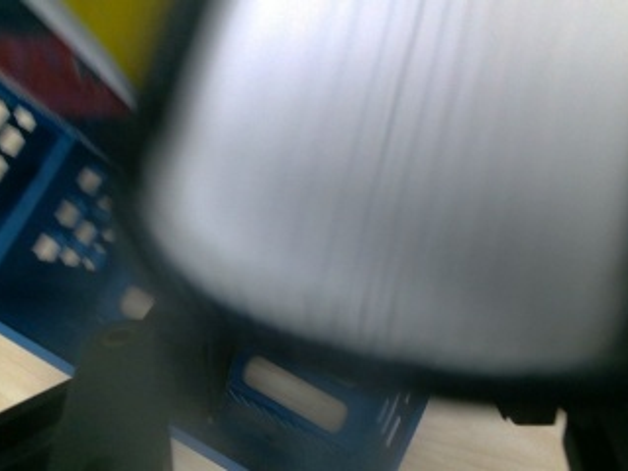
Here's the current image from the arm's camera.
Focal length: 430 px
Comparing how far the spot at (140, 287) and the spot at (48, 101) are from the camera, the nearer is the spot at (48, 101).
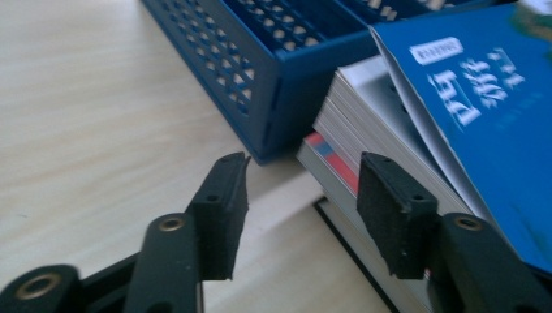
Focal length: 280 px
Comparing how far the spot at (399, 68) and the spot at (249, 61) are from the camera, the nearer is the spot at (399, 68).
